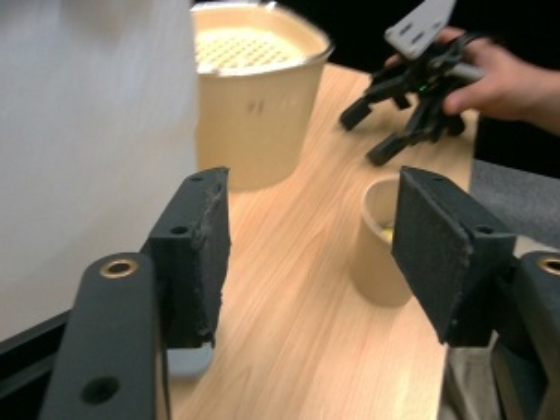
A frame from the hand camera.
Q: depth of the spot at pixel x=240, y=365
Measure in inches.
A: Roughly 10.6 inches
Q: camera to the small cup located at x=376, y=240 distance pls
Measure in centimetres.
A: Roughly 26.5 centimetres
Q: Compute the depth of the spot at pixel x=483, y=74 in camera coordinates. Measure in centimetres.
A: Roughly 39.5 centimetres
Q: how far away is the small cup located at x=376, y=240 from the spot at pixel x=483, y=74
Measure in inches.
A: Roughly 9.7 inches
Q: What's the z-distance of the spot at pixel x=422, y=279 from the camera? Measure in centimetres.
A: Roughly 9.5 centimetres
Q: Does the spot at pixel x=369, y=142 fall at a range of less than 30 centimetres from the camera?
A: No
